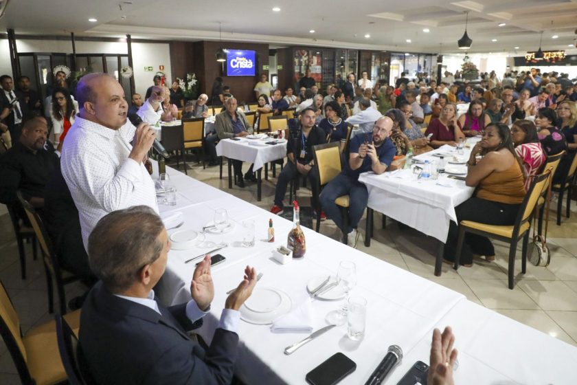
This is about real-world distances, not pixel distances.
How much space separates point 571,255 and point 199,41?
11089 millimetres

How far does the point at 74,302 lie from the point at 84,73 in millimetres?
9010

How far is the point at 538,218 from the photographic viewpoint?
144 inches

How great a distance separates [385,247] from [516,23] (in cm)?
968

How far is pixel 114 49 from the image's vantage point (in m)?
10.5

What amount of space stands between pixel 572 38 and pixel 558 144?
45.6ft

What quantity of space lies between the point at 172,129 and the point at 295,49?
8.85m

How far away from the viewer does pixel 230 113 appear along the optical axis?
19.7 ft

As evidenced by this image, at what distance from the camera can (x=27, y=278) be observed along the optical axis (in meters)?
3.10

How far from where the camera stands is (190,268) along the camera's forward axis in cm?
177

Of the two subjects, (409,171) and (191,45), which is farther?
(191,45)

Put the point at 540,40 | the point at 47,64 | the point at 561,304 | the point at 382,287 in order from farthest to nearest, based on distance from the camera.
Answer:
1. the point at 540,40
2. the point at 47,64
3. the point at 561,304
4. the point at 382,287

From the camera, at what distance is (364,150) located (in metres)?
3.32

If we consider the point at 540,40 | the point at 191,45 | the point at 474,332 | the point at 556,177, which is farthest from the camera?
the point at 540,40

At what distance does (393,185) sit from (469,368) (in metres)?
2.21

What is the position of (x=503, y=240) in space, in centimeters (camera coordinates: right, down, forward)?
(165, 37, 290)

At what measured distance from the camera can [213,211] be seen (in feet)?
8.09

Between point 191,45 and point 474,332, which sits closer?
point 474,332

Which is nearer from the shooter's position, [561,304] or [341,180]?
[561,304]

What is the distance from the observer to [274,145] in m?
5.06

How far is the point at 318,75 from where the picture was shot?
1459 cm

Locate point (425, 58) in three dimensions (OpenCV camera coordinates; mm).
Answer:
(7540, -7351, 20750)

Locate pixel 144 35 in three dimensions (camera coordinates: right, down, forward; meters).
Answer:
(-3.75, -4.09, 9.84)
